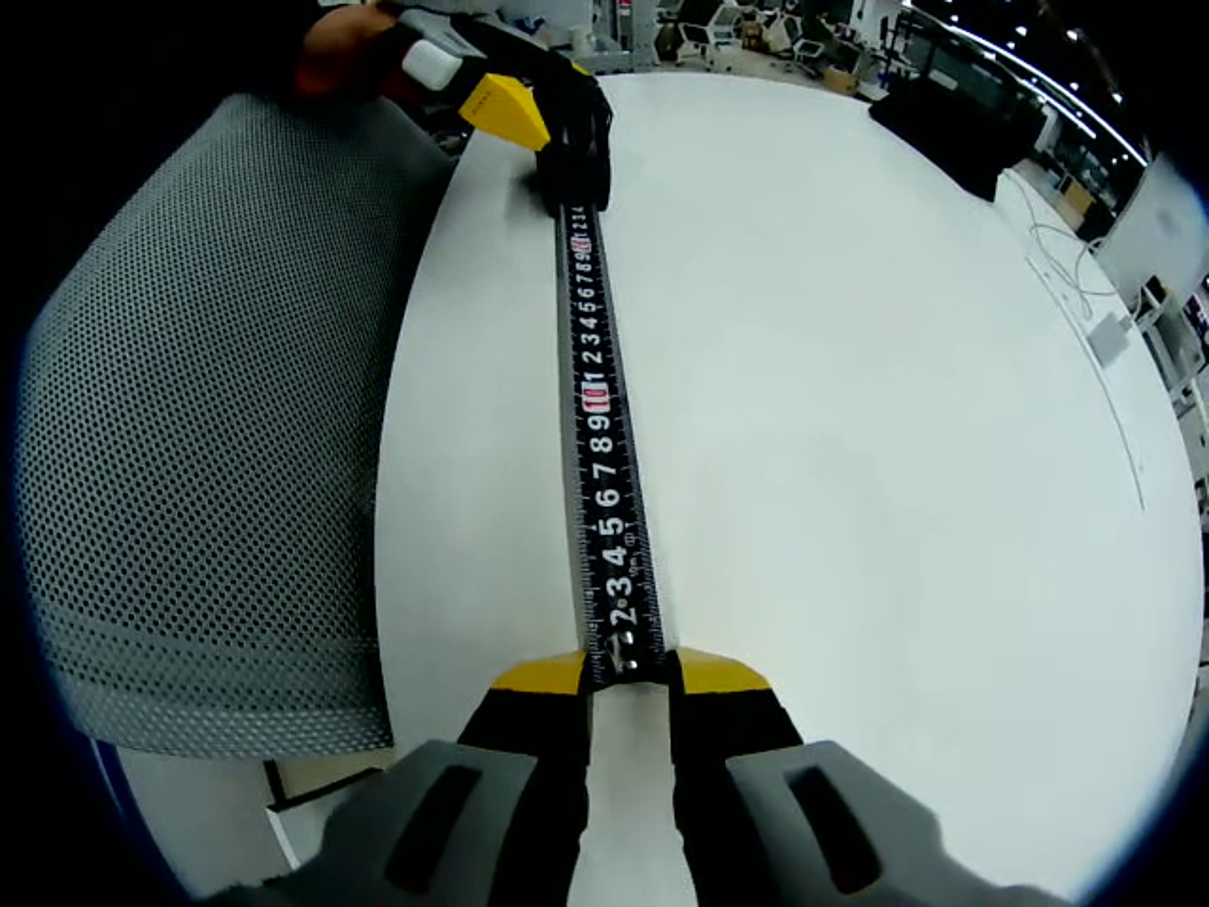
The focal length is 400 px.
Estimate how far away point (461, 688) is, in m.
0.124
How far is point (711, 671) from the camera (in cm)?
8.9
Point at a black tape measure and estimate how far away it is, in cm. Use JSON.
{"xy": [624, 632], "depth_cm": 11.8}
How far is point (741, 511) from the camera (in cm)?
14.3
